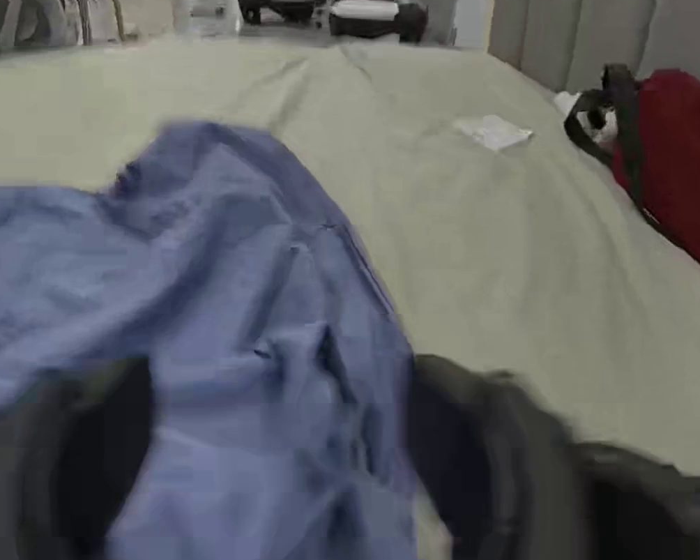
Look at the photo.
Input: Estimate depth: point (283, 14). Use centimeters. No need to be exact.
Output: 284 centimeters
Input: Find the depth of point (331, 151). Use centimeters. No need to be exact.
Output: 41 centimeters
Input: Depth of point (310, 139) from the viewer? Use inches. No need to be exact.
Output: 17 inches
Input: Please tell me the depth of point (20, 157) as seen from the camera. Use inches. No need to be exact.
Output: 13 inches
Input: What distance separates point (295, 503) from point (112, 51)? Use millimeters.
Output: 909 millimeters
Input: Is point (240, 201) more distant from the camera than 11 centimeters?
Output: yes
